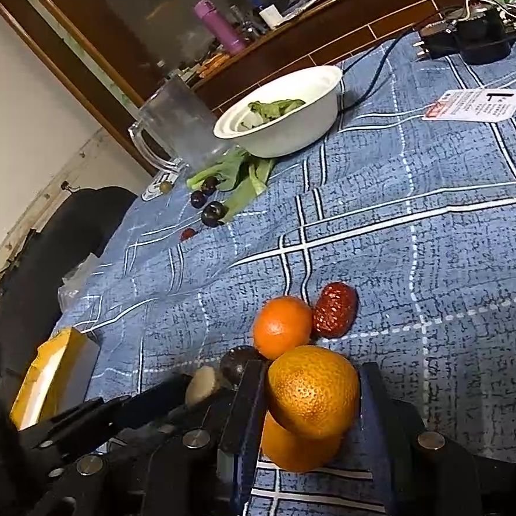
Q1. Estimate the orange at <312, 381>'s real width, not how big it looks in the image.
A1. around 2.8 cm

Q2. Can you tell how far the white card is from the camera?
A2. around 25.7 cm

